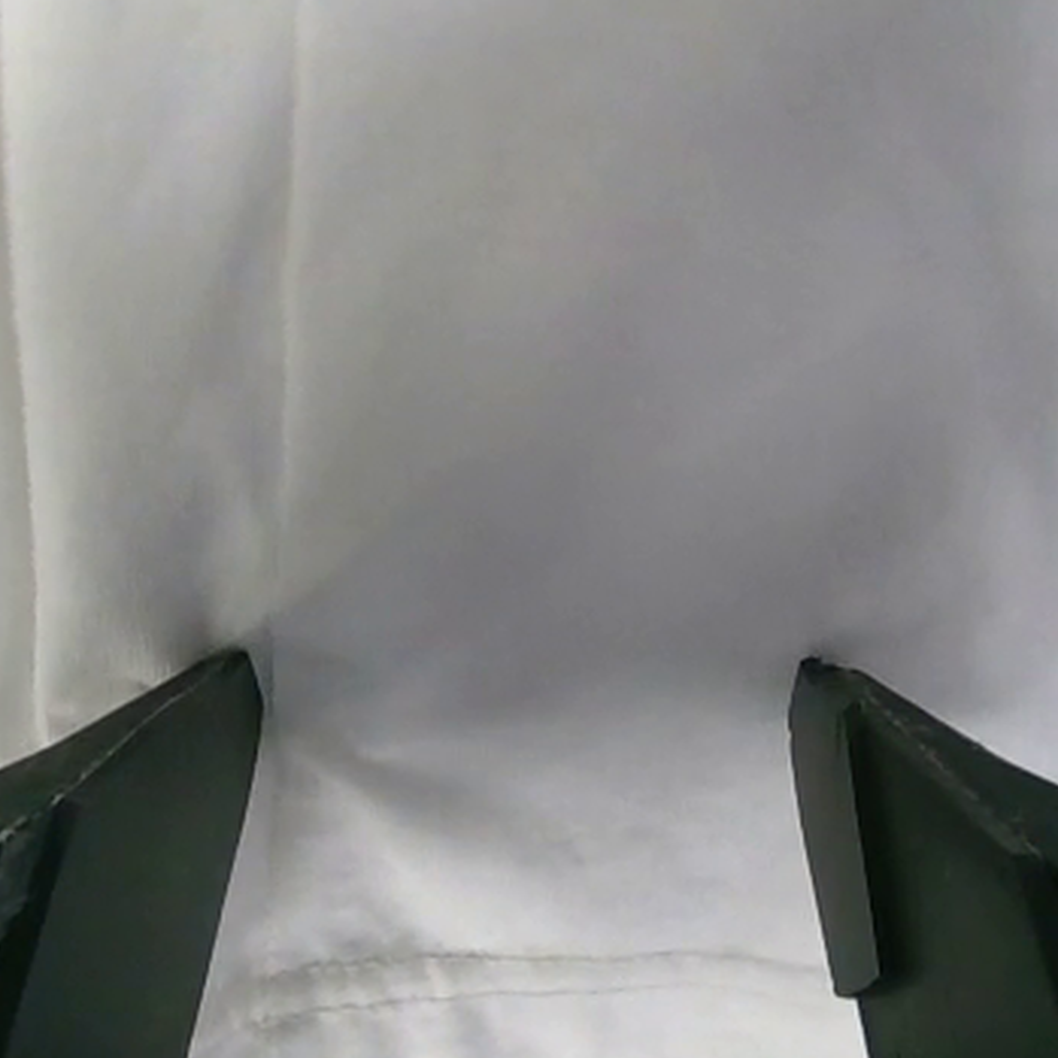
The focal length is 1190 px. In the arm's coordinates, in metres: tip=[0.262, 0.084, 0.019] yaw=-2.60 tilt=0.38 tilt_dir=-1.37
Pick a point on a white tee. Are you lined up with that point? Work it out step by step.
White tee: pixel (541, 280)
Going straight down, the gripper lands at: (516, 679)
Gap right in the picture ≈ 0.003 m
Gap up in the picture ≈ 0.052 m
Picture right, in the arm's axes = (cos(yaw), sin(yaw)) = (cos(-2.60), sin(-2.60)) = (-0.857, -0.516)
Picture up, in the arm's axes = (-sin(yaw), cos(yaw)) = (0.516, -0.857)
Move = gap right × picture right + gap up × picture up = 0.003 × (-0.857, -0.516) + 0.052 × (0.516, -0.857) = (0.024, -0.046) m
Goal = tip + move = (0.262, 0.084) + (0.024, -0.046) = (0.286, 0.038) m
Distance to move = √(0.024² + (-0.046)²) = 0.052 m
Lined up (within 0.02 m)? 0.052 ≥ 0.02, so no
